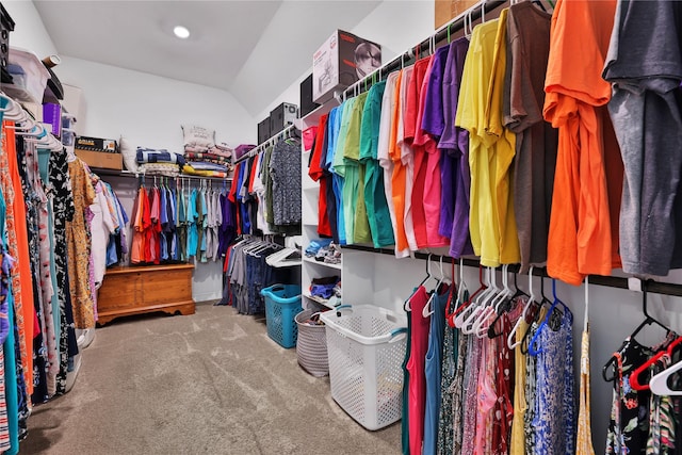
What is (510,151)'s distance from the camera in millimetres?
1017

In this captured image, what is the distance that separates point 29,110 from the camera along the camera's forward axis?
1638 millimetres

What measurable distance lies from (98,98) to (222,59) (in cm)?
154

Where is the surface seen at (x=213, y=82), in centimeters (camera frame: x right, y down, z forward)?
(-170, -193, 414)

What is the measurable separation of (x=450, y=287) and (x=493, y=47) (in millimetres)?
987

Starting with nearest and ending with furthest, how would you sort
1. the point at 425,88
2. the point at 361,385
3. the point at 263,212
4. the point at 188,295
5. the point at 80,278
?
the point at 425,88
the point at 361,385
the point at 80,278
the point at 263,212
the point at 188,295

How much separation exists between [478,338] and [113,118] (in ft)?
14.6

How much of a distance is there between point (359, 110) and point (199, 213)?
296 cm

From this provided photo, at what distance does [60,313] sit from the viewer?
1.76m

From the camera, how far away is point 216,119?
14.2ft

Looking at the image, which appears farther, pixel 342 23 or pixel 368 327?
pixel 342 23

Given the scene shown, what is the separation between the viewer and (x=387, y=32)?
229 centimetres

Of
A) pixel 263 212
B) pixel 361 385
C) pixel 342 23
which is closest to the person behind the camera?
pixel 361 385

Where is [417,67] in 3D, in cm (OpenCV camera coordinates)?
(34, -71, 138)

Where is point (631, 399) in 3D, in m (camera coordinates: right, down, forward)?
(0.80, 0.47, 0.86)

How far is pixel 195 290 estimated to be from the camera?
4.21 m

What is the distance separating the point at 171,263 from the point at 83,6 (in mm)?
2616

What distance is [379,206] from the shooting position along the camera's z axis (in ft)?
5.29

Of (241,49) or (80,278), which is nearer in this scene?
(80,278)

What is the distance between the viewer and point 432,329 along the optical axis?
52.7 inches

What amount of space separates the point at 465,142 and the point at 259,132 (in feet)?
9.92

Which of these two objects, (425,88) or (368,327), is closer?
(425,88)

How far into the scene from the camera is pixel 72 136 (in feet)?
8.71
